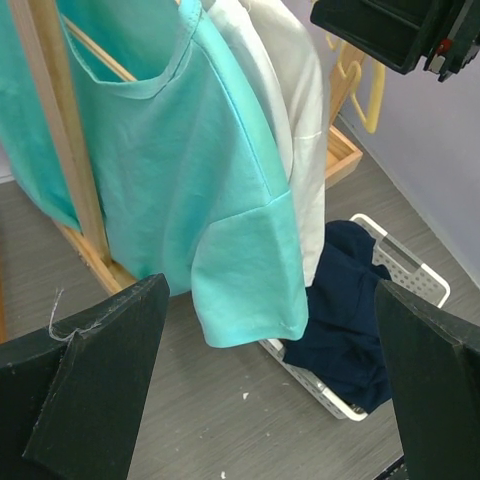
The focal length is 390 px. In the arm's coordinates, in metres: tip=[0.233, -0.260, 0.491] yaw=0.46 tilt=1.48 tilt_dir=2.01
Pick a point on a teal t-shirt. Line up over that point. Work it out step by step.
Teal t-shirt: pixel (186, 170)
Going straight down, the gripper lands at: (199, 441)
Offset right in the picture ≈ -0.049 m
Offset up in the picture ≈ 0.158 m
Picture right, in the arm's axes = (cos(yaw), sin(yaw)) = (cos(0.46), sin(0.46)) = (0.896, 0.444)
Picture up, in the arm's axes = (-sin(yaw), cos(yaw)) = (-0.444, 0.896)
Move = offset right × picture right + offset up × picture up = -0.049 × (0.896, 0.444) + 0.158 × (-0.444, 0.896) = (-0.114, 0.120) m
Target = tip + move = (0.233, -0.260) + (-0.114, 0.120) = (0.119, -0.140) m
Distance to move = √((-0.114)² + 0.120²) = 0.166 m
Lined up before moving (within 0.02 m)? 0.166 ≥ 0.02, so no
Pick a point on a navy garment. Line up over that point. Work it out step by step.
Navy garment: pixel (351, 309)
Going straight down, the gripper lands at: (199, 441)
Offset right in the picture ≈ 0.163 m
Offset up in the picture ≈ 0.133 m
Picture right, in the arm's axes = (cos(yaw), sin(yaw)) = (cos(0.46), sin(0.46)) = (0.896, 0.444)
Picture up, in the arm's axes = (-sin(yaw), cos(yaw)) = (-0.444, 0.896)
Move = offset right × picture right + offset up × picture up = 0.163 × (0.896, 0.444) + 0.133 × (-0.444, 0.896) = (0.087, 0.192) m
Target = tip + move = (0.233, -0.260) + (0.087, 0.192) = (0.320, -0.068) m
Distance to move = √(0.087² + 0.192²) = 0.211 m
Lined up before moving (within 0.02 m)? 0.211 ≥ 0.02, so no
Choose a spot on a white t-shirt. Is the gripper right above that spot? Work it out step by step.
White t-shirt: pixel (296, 109)
Going straight down, the gripper lands at: (199, 441)
Offset right in the picture ≈ 0.028 m
Offset up in the picture ≈ 0.173 m
Picture right, in the arm's axes = (cos(yaw), sin(yaw)) = (cos(0.46), sin(0.46)) = (0.896, 0.444)
Picture up, in the arm's axes = (-sin(yaw), cos(yaw)) = (-0.444, 0.896)
Move = offset right × picture right + offset up × picture up = 0.028 × (0.896, 0.444) + 0.173 × (-0.444, 0.896) = (-0.052, 0.167) m
Target = tip + move = (0.233, -0.260) + (-0.052, 0.167) = (0.181, -0.093) m
Distance to move = √((-0.052)² + 0.167²) = 0.175 m
Lined up (within 0.02 m)? 0.175 ≥ 0.02, so no
